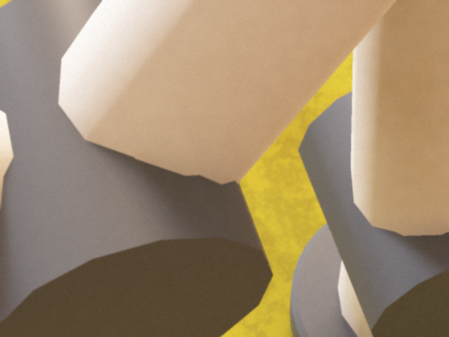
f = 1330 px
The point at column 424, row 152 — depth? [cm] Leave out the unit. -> 60.1
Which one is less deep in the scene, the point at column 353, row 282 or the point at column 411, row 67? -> point at column 411, row 67
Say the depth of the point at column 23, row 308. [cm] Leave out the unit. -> 46.5
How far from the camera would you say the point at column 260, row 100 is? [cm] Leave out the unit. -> 46.2
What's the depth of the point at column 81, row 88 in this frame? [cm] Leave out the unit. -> 47.6
